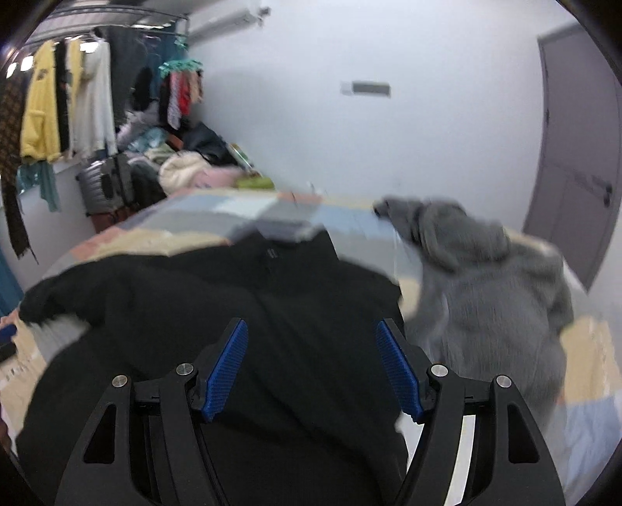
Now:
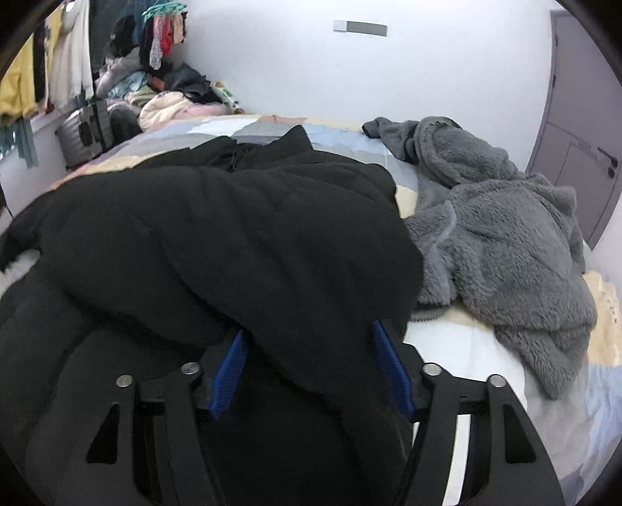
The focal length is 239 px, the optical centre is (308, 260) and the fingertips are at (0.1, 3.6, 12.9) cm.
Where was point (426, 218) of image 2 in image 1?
[425, 316]
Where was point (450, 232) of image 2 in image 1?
[442, 328]
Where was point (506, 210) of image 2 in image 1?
[489, 303]
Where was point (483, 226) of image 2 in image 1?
[469, 320]
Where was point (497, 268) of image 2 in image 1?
[476, 354]
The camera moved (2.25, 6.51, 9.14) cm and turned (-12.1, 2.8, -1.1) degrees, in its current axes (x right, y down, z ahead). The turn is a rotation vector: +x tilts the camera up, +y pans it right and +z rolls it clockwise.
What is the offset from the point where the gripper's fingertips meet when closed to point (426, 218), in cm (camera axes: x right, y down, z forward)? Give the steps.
Match in image 1: (425, 316)
Lens distortion: too large to triangulate
Estimated depth ≈ 24.9 cm
Right of the camera ≈ 13.6 cm
Down from the camera ≈ -4.9 cm
From the fingertips = (right, down, depth) − fingertips = (13.6, -4.9, 24.9) − (0.1, 3.6, 12.9) = (13.5, -8.5, 12.0) cm
If I closed now, would that point be between the fingertips? no
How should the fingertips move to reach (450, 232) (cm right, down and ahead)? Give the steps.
Match in image 1: (442, 328)
Lens distortion: too large to triangulate
Estimated depth ≈ 21.7 cm
Right of the camera ≈ 14.8 cm
Down from the camera ≈ -2.9 cm
From the fingertips = (right, down, depth) − fingertips = (14.8, -2.9, 21.7) − (0.1, 3.6, 12.9) = (14.7, -6.5, 8.8) cm
If I closed now, would that point be between the fingertips? no
